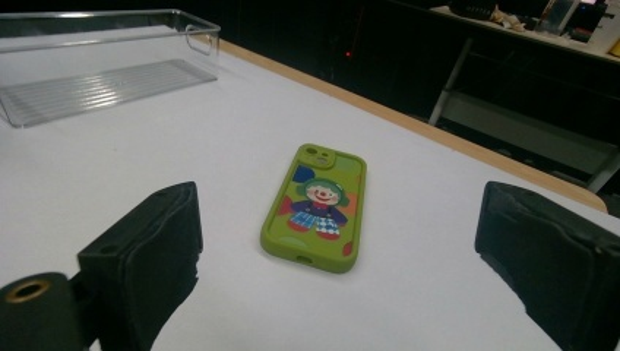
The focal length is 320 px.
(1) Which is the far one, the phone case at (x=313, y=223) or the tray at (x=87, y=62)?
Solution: The tray lies farther out.
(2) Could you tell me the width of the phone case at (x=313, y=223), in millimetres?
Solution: It measures about 73 millimetres.
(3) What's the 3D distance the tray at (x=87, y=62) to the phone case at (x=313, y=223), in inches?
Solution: roughly 12.2 inches
